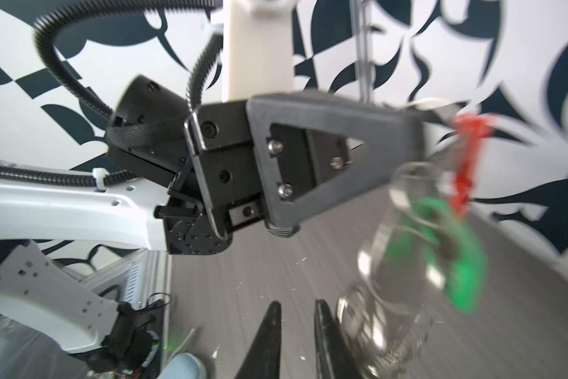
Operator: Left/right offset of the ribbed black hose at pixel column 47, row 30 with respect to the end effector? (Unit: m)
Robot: left: 0.145 m
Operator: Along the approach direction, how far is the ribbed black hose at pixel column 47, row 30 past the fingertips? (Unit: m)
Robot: about 0.093 m
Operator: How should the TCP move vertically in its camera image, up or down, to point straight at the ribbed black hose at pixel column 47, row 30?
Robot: up
